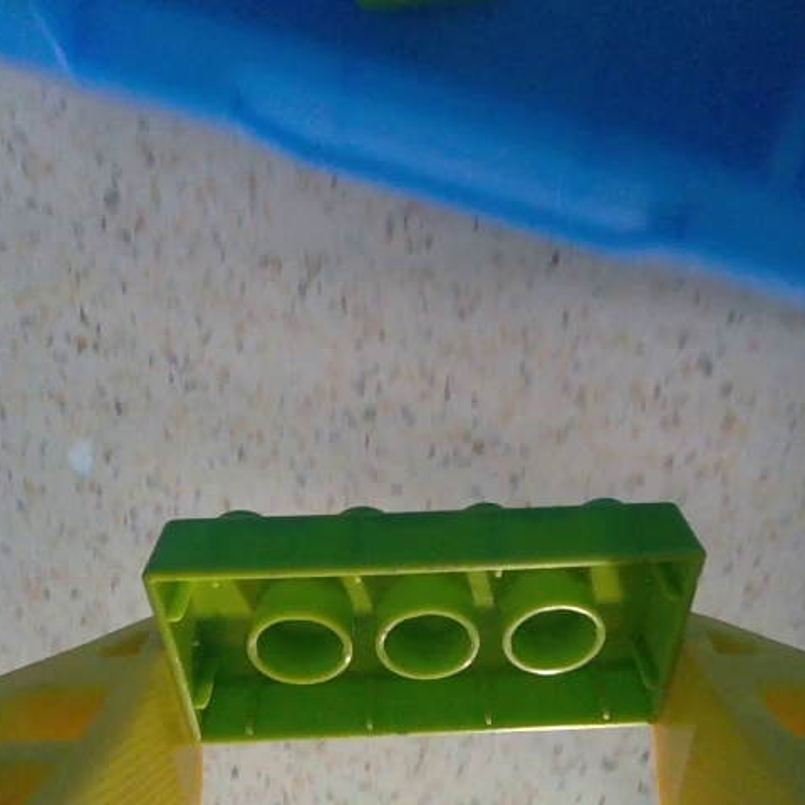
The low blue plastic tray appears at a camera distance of 14 cm.
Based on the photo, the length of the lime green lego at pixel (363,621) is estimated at 6 cm.
